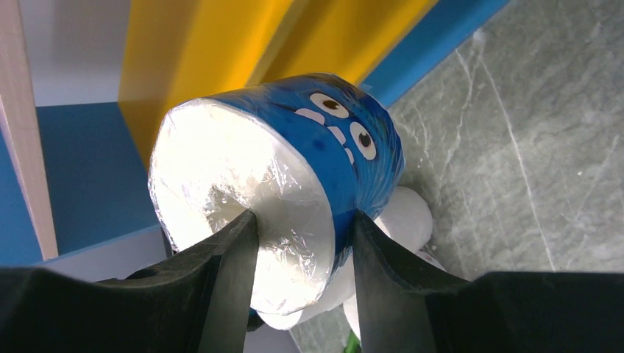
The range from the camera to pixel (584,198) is 33 centimetres.
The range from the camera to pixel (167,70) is 32 centimetres.
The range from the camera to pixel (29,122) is 16 centimetres.
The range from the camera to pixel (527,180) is 36 centimetres.
